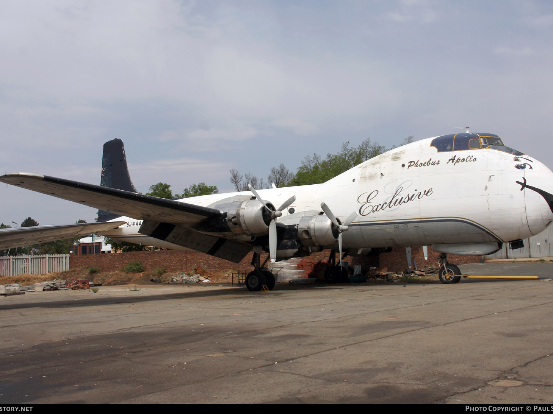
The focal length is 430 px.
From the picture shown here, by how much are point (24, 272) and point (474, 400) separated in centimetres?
3238

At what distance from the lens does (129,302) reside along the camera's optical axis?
44.9 ft

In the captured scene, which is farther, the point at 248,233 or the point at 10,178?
the point at 248,233

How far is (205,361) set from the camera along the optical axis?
5.26 m

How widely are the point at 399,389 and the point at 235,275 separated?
22.3 meters

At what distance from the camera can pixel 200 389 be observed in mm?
4124

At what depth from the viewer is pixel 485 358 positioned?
188 inches

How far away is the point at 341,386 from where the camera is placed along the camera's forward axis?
4.04 meters

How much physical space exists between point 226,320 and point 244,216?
20.1 ft

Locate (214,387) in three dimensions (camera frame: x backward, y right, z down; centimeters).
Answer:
(-417, -60, 173)

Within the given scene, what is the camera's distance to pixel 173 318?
9421mm

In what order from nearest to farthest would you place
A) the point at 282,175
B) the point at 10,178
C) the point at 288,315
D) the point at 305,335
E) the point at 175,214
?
1. the point at 305,335
2. the point at 288,315
3. the point at 10,178
4. the point at 175,214
5. the point at 282,175

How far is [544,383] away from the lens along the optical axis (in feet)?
12.4

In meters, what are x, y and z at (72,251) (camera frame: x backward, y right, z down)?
(-66.13, -30.80, 6.69)

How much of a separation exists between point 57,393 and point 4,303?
1348cm

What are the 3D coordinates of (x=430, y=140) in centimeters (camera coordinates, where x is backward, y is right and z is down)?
(-1580, 563, -244)

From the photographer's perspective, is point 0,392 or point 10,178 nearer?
point 0,392

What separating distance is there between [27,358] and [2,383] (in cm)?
136

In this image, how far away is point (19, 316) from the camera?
36.4ft

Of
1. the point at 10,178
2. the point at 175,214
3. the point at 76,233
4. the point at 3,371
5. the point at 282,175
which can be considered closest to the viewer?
the point at 3,371

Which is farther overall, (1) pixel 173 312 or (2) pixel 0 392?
(1) pixel 173 312

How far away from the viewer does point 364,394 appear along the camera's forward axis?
3.76m

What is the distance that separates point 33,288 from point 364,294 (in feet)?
60.3
